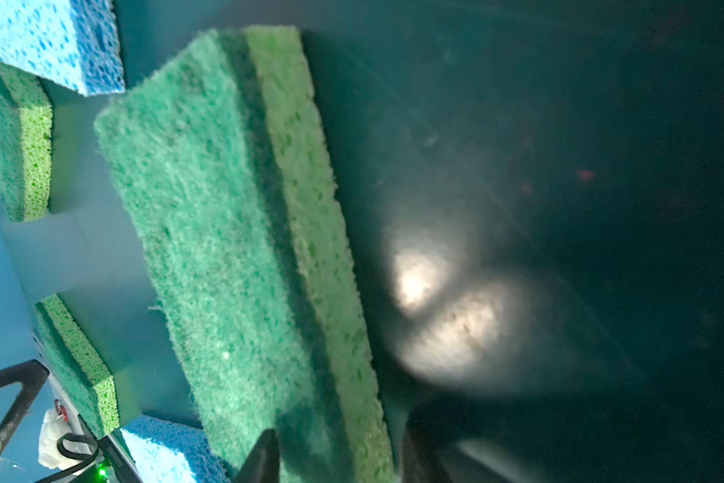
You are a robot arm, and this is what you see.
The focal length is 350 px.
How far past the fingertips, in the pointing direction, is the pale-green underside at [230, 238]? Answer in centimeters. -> 0.9 cm
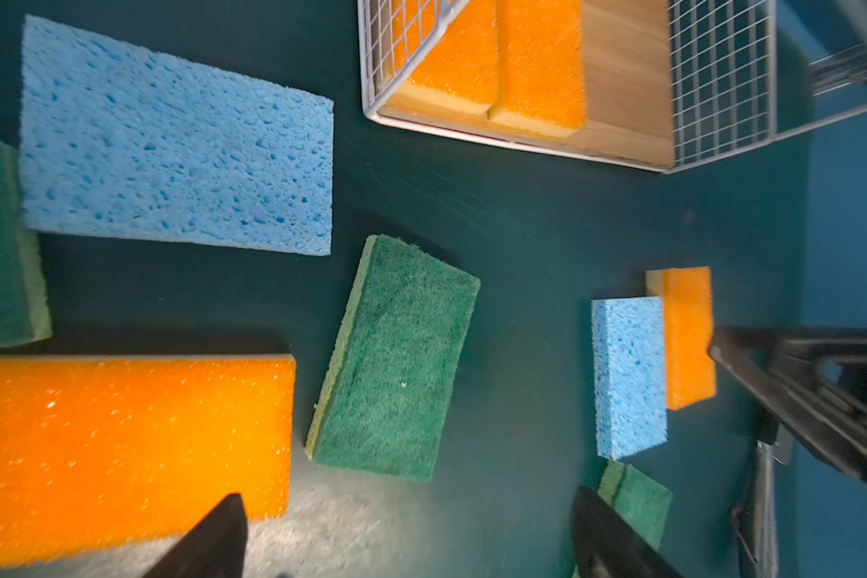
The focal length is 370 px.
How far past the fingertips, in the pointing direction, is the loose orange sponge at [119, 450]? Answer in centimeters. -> 4.3 cm
